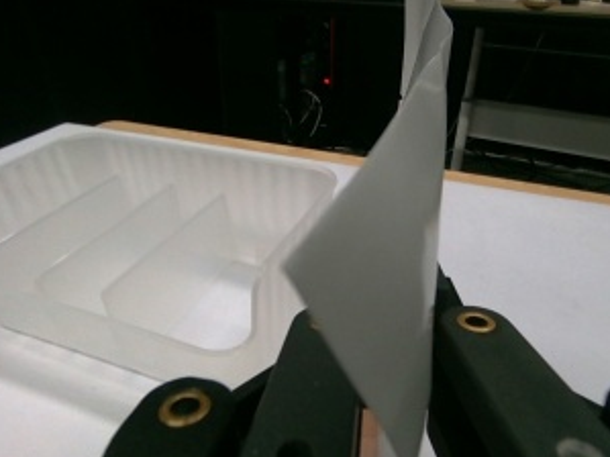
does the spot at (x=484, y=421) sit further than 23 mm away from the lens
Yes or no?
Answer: yes
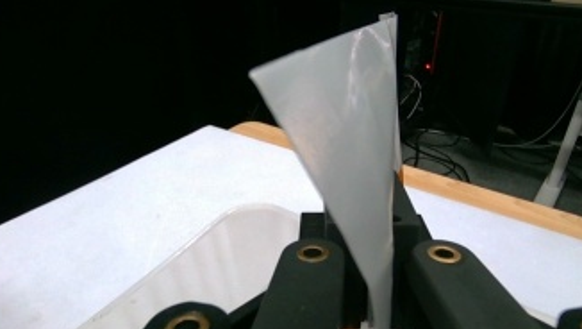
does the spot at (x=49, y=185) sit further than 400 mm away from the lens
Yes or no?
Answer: yes
